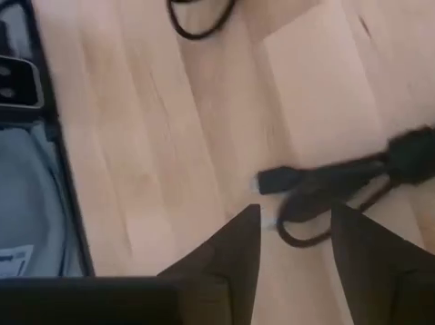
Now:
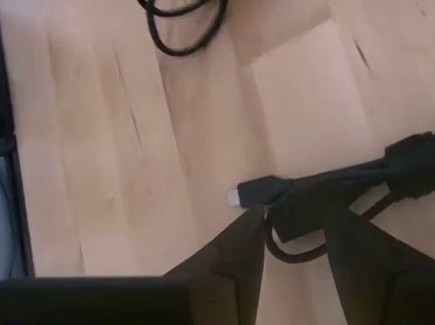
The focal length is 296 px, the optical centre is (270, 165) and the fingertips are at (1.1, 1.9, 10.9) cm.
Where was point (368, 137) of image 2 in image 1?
[375, 115]
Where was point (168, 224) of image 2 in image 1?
[198, 201]
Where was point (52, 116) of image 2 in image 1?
[89, 103]
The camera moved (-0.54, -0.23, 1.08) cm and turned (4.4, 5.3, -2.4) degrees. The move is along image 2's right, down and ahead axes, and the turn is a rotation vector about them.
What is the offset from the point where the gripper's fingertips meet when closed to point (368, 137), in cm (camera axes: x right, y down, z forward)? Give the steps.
In image 1: (375, 115)
Lens distortion: small
Without the rotation = (375, 115) rotated by (-4.4, -5.3, 2.4) degrees = (346, 143)
Shift in x = 346 - 368 = -22 px
Pixels from centre = 346 - 270 = 76 px
Depth = (focal length × move right - pixels from centre × move ahead) / shift = (296 × (-0.54) - 76 × 1.08) / (-22) = (-159.84 - 82.08) / (-22) = -241.92 / (-22) = 11.0 cm
Right of the camera = (x - centre x) × depth / focal length = (368 - 270) × 11.0 / 296 = 3.6 cm
Down from the camera = (y - centre y) × depth / focal length = (137 - 165) × 11.0 / 296 = -1.0 cm
From the fingertips = (right, down, depth) - fingertips = (3.6, -1.0, 11.0) - (1.1, 1.9, 10.9) = (2.5, -2.9, 0.1) cm
Between the fingers? no
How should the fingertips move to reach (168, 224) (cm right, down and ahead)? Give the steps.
In image 1: (198, 201)
Lens distortion: small
Without the rotation = (198, 201) rotated by (-4.4, -5.3, 2.4) degrees = (165, 222)
Shift in x = 165 - 168 = -3 px, too small to triangulate
Depth ≈ 15.2 cm
Right of the camera = (x - centre x) × depth / focal length = (168 - 270) × 15.2 / 296 = -5.2 cm
Down from the camera = (y - centre y) × depth / focal length = (224 - 165) × 15.2 / 296 = 3.0 cm
From the fingertips = (right, down, depth) - fingertips = (-5.2, 3.0, 15.2) - (1.1, 1.9, 10.9) = (-6.3, 1.1, 4.3) cm
Between the fingers? no
